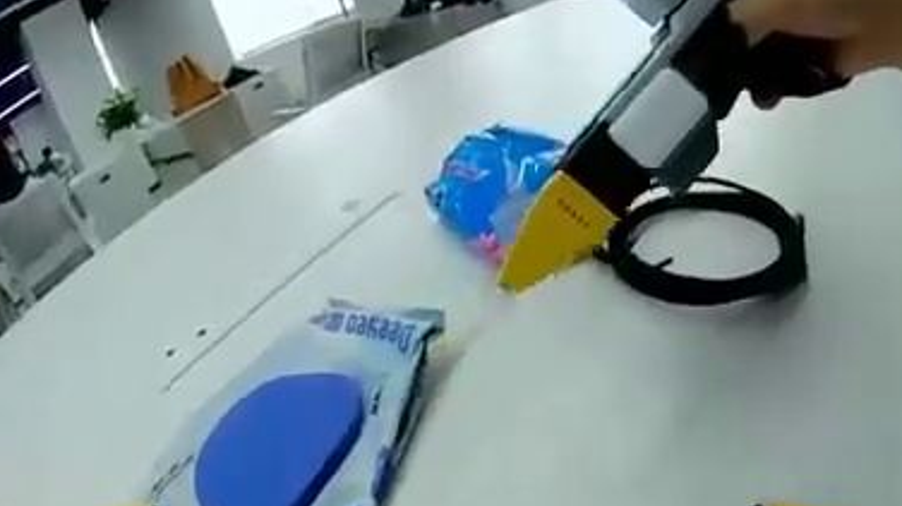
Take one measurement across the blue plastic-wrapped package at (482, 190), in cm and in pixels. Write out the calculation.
Actual span ≈ 8.8 cm
Opposite edges: (458, 233), (517, 131)
Span in the image = √((517 − 458)² + (233 − 131)²) = 118 px
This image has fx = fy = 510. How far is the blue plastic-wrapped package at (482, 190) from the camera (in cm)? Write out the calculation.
Depth = focal length × actual span / span in the image = 510 × 8.8 / 118 = 38.0 cm
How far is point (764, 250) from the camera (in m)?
0.282
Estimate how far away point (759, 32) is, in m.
0.151
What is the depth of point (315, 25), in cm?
315.8
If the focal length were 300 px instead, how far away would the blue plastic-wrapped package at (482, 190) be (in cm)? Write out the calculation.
Depth = focal length × actual span / span in the image = 300 × 8.8 / 118 = 22.4 cm
